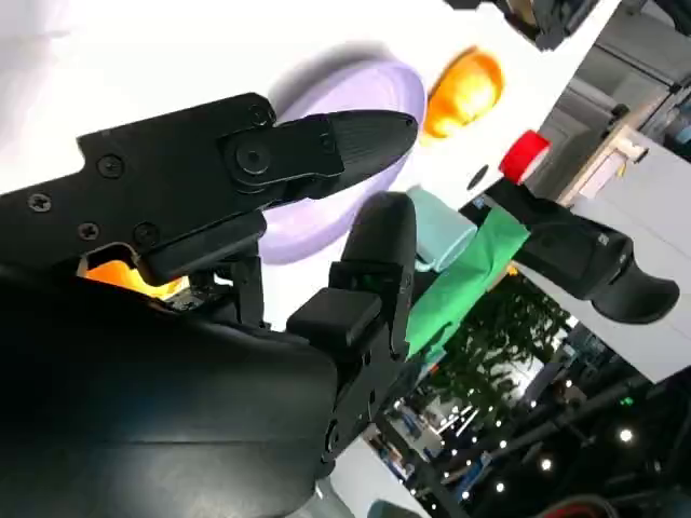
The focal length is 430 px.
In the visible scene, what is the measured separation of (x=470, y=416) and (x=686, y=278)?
2860 millimetres

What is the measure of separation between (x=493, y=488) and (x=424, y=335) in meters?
4.755

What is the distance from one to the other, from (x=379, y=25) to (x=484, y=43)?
0.183m

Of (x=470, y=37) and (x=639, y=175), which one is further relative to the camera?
(x=639, y=175)

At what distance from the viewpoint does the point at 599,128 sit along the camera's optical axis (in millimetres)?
2066

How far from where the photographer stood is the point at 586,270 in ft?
4.623

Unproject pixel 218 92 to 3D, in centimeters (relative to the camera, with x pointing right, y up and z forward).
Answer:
(-6.8, 9.2, 22.6)

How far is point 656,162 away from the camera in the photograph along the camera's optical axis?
6.556 ft

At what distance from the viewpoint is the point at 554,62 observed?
61.4 centimetres

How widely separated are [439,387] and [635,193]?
2929 mm

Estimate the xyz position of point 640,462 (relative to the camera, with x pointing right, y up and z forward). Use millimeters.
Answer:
(3010, -2043, 4273)

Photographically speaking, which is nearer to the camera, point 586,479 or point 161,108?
point 161,108

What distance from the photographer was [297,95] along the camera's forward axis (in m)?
0.273

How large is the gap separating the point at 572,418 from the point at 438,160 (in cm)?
507.1

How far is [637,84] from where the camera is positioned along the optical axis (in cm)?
219.7

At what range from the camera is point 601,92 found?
2089 millimetres

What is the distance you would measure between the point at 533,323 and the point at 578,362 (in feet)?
2.760

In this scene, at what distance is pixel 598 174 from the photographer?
2054mm

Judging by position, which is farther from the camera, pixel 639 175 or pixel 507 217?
pixel 639 175

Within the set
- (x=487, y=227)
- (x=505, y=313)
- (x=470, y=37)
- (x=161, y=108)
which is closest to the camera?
(x=161, y=108)

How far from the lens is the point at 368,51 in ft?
0.969

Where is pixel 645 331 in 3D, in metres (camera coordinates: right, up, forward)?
(1.686, -0.390, 2.359)

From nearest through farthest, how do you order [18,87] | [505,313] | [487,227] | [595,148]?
1. [18,87]
2. [487,227]
3. [595,148]
4. [505,313]
